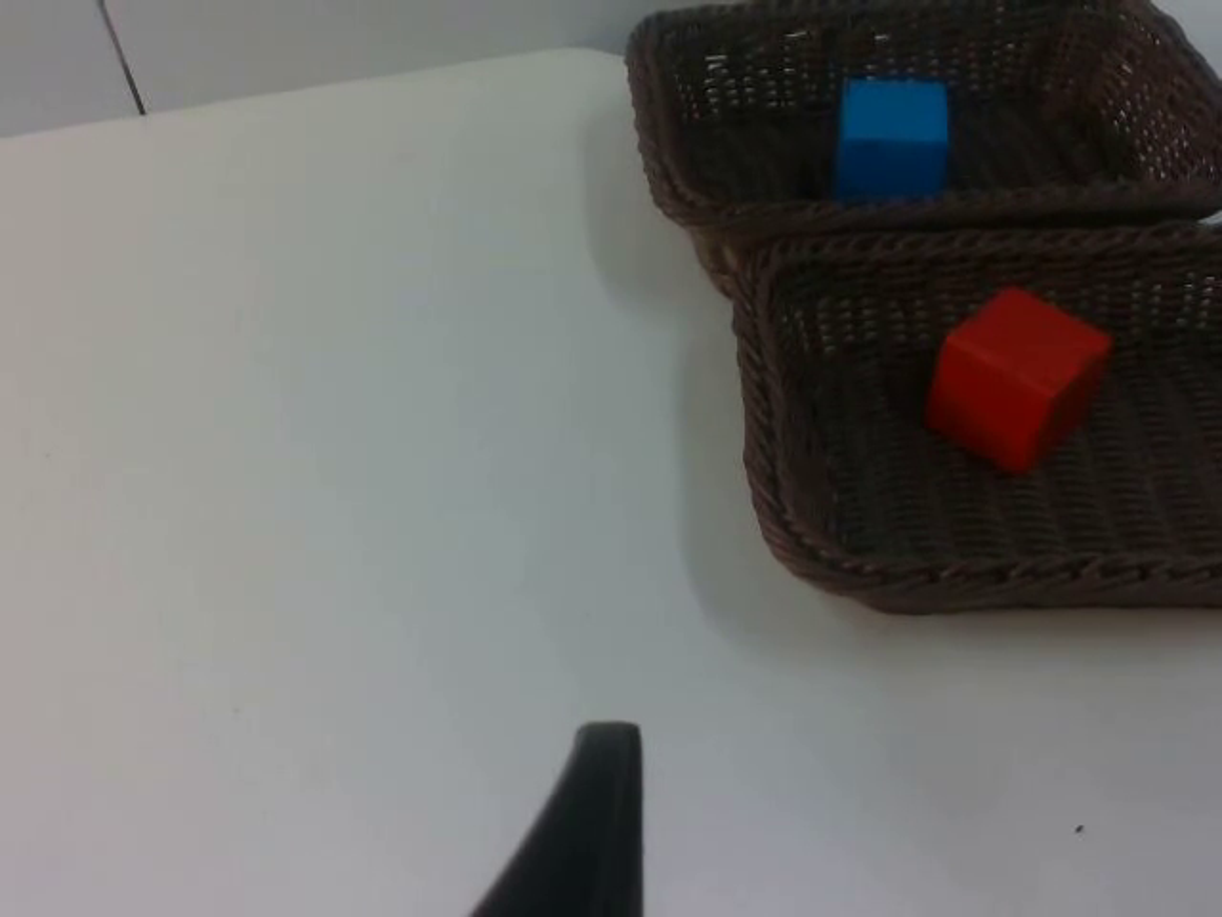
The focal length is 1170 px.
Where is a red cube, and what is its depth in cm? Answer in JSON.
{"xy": [1020, 367], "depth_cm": 46.3}
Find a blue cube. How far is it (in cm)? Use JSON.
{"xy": [892, 123], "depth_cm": 56.7}
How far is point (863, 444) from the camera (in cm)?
50.9
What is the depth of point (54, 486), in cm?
51.9
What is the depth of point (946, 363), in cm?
48.2
